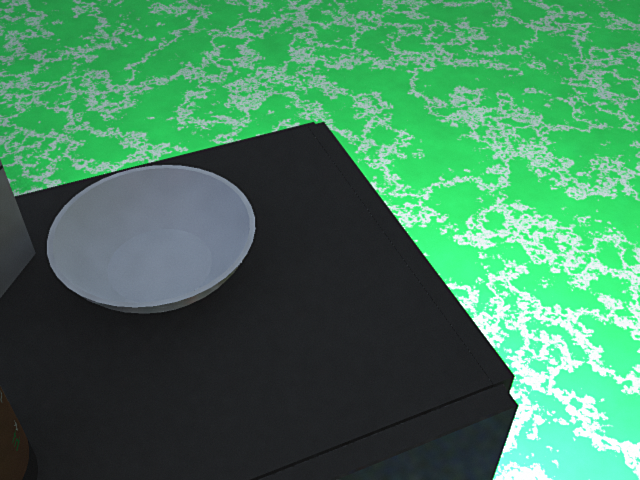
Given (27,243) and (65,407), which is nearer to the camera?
(65,407)

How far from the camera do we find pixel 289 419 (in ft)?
1.155

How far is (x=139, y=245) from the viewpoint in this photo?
0.430 m

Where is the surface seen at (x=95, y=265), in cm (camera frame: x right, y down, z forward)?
(-12.6, 1.4, 41.3)

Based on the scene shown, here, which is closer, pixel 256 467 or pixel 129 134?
pixel 256 467

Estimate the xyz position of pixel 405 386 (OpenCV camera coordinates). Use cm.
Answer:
(4.2, 7.3, 36.6)

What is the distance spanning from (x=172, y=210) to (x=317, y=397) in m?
0.152

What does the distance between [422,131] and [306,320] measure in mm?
1134

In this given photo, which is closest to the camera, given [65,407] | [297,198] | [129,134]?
[65,407]

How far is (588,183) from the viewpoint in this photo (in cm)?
136.5

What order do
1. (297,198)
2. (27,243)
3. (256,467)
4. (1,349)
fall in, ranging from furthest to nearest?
(297,198) → (27,243) → (1,349) → (256,467)

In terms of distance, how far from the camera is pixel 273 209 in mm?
459

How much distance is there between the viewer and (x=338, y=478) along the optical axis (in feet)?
1.087

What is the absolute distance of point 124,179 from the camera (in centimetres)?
43.4

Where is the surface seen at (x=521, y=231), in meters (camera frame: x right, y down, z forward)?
(0.348, -0.015, 1.272)

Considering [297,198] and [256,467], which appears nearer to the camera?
[256,467]

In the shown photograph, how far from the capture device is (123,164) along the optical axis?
1.398 m

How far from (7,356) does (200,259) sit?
0.113m

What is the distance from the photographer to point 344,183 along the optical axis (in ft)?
1.566

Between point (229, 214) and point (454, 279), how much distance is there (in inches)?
32.05

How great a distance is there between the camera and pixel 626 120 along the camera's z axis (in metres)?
1.509

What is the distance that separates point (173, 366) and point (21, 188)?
109.2 centimetres

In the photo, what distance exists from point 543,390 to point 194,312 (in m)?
0.766
